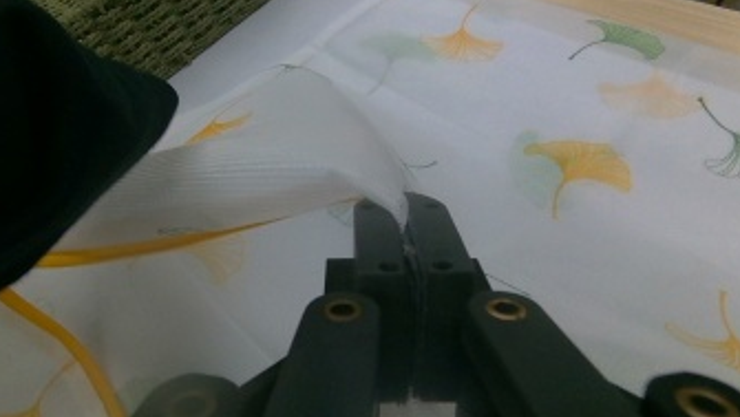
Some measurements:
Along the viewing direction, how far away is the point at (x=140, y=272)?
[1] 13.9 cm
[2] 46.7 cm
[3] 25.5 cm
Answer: 3
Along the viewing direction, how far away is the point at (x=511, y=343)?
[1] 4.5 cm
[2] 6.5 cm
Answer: 2
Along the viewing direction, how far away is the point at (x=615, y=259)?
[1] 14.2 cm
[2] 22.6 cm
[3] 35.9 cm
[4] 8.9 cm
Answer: 2
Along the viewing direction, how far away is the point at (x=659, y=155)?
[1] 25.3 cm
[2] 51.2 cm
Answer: 1
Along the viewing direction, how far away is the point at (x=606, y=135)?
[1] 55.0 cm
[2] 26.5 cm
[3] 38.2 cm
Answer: 2
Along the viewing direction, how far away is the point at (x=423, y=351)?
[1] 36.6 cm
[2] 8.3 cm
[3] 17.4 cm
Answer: 2
